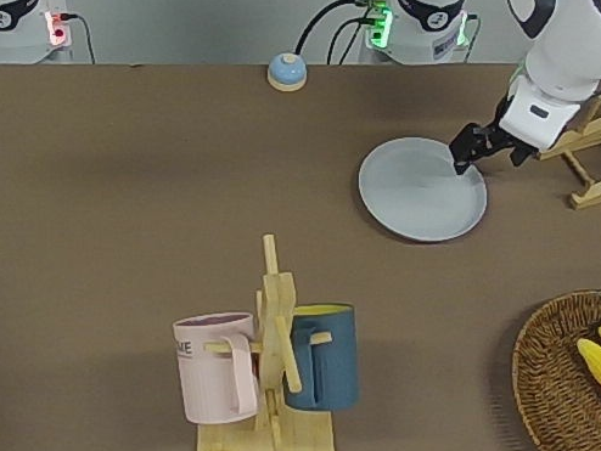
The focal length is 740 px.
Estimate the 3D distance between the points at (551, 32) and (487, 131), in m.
0.18
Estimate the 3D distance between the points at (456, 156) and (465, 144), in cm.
2.7
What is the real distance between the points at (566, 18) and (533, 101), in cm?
11.0
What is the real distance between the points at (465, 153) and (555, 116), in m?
0.14
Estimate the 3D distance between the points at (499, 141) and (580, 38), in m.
0.22
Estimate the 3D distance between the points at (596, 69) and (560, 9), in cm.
7.9
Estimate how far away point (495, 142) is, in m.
1.00
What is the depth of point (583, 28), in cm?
79.8
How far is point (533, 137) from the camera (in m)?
0.88
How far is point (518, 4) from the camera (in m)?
0.88
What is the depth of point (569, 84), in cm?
85.9
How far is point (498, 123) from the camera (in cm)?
97.7
